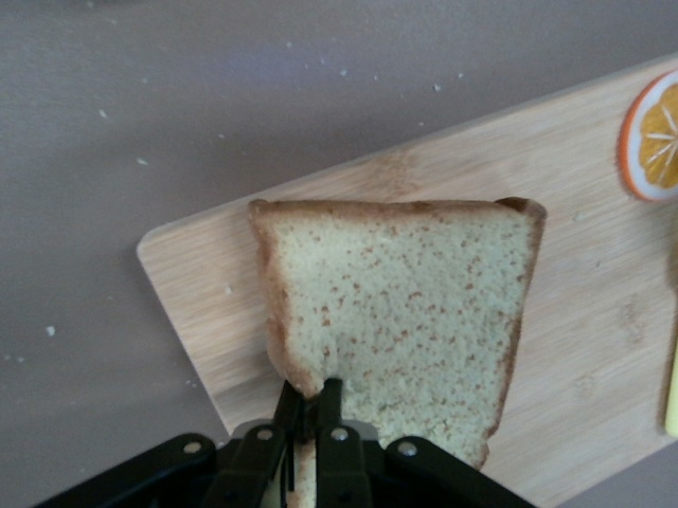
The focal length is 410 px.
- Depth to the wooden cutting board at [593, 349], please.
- 218 mm
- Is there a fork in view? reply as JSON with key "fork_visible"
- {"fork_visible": false}
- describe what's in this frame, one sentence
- A black gripper is at the edge of a slice of bread on a light wooden board, with an orange slice and part of a yellow object at the right edge, all on a grey surface.
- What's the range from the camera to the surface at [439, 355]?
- 160 mm
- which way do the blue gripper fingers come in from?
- The gripper fingers are black, not blue, and they come in from the bottom of the image.
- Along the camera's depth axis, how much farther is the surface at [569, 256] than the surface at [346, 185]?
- 38 mm
